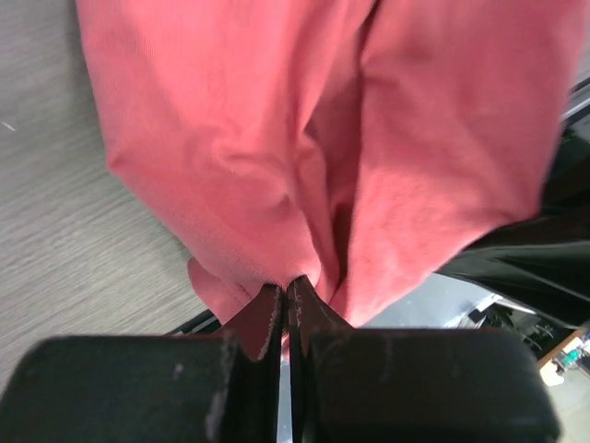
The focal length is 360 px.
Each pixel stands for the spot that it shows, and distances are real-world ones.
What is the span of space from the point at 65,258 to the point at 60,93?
0.085 m

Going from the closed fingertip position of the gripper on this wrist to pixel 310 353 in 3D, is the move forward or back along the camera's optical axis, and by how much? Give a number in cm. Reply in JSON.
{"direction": "back", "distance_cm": 10.8}

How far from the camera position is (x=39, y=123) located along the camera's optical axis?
0.445 ft

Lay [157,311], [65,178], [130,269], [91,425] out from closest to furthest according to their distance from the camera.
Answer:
[91,425] < [65,178] < [130,269] < [157,311]

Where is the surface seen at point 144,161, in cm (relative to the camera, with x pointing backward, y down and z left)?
(-14.5, -2.5, 6.1)

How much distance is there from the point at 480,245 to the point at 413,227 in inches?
1.27

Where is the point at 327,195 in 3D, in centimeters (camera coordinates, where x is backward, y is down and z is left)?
(-19.6, -1.5, -1.7)

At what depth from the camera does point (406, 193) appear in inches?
7.10

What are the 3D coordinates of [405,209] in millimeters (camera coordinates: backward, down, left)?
(-181, -7, -55)

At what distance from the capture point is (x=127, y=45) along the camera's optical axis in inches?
4.96

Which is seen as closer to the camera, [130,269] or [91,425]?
[91,425]

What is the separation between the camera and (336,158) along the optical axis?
200 millimetres

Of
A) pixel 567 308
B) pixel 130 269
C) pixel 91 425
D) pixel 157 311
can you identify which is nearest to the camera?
pixel 91 425

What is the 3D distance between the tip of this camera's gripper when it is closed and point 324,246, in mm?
43

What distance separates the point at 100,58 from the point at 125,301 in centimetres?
14.6

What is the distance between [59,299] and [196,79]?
140mm

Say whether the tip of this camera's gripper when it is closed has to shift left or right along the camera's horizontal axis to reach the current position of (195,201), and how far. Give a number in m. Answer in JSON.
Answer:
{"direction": "left", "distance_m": 0.038}

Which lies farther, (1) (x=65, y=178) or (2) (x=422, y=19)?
(2) (x=422, y=19)

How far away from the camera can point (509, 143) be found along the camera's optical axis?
0.179 meters

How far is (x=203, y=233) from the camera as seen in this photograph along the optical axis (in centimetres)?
14.9

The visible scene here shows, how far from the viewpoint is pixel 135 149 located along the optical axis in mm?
143

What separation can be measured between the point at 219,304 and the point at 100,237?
7.0 cm

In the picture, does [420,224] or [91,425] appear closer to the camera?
[91,425]

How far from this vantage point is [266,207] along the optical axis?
6.25 inches

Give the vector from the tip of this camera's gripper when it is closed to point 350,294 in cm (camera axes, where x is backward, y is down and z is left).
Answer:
(-4.1, 1.9, -3.2)

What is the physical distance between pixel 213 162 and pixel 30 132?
0.069 metres

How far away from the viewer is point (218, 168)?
0.522 feet
